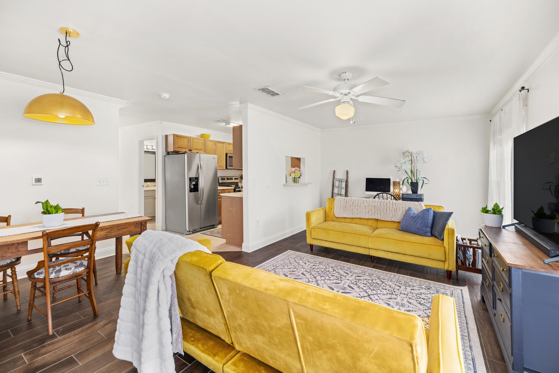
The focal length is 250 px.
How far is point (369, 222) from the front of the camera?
413cm

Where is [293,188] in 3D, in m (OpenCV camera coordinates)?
(0.32, 0.04, 5.45)

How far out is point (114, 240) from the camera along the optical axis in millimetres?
3986

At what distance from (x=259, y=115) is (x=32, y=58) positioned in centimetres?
283

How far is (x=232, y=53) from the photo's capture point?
7.83 feet

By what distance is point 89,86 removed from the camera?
130 inches

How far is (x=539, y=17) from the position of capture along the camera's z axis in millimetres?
1836

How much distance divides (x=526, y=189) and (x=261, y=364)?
2487 mm

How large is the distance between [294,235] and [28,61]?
4624mm

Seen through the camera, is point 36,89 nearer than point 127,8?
No

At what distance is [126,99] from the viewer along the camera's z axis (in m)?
3.84

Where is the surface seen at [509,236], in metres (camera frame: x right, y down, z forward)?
(1.92, 0.42, 2.06)

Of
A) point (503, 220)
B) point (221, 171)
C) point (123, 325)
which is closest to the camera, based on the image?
point (123, 325)

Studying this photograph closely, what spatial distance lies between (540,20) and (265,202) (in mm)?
3790

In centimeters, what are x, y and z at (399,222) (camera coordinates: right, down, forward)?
(187, 55, 382)

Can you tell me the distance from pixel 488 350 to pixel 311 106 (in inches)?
113

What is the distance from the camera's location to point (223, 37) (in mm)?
2119

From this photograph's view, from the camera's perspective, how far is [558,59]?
7.00 ft

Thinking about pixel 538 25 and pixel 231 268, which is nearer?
pixel 231 268

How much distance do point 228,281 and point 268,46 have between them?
206 cm

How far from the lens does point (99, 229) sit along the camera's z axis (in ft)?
8.81

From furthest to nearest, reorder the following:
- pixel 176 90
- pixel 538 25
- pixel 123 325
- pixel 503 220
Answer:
pixel 176 90, pixel 503 220, pixel 538 25, pixel 123 325

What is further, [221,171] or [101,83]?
[221,171]
